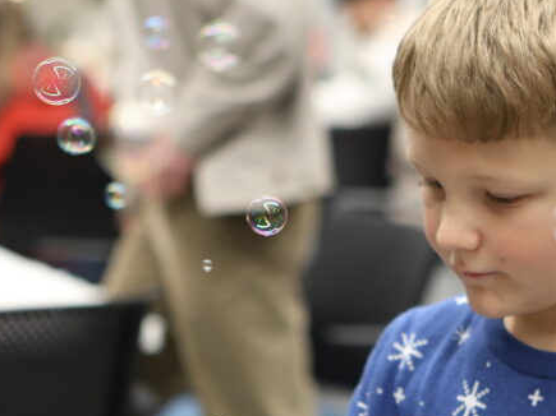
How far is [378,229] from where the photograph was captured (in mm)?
3030

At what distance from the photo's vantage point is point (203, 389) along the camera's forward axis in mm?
2517

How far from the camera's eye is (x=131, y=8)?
2791mm

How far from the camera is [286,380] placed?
250 cm

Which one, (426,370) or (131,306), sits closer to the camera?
(426,370)

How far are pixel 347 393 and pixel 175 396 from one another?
735mm

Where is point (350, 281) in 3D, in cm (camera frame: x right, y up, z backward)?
(15, -15, -321)

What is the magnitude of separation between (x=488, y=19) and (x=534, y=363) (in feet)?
0.81

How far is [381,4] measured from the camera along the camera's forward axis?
6.70 metres

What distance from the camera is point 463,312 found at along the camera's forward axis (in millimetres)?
1193

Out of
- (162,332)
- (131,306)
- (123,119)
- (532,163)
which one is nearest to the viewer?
(532,163)

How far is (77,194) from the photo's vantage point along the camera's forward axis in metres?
4.55

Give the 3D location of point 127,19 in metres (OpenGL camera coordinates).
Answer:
(-0.28, 0.35, -2.93)

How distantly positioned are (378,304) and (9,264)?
731 millimetres

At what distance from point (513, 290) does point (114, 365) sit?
1.34 m

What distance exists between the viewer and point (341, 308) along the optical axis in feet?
10.7

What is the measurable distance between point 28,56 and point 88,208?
595mm

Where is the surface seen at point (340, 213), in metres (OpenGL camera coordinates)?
(0.12, -0.01, -3.12)

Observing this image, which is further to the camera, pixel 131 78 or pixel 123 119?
pixel 123 119

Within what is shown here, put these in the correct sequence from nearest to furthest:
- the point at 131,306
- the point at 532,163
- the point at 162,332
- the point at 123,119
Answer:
the point at 532,163
the point at 131,306
the point at 162,332
the point at 123,119

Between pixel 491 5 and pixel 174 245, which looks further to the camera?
pixel 174 245

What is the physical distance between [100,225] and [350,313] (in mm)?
1487

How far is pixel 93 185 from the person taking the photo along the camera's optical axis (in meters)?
4.55
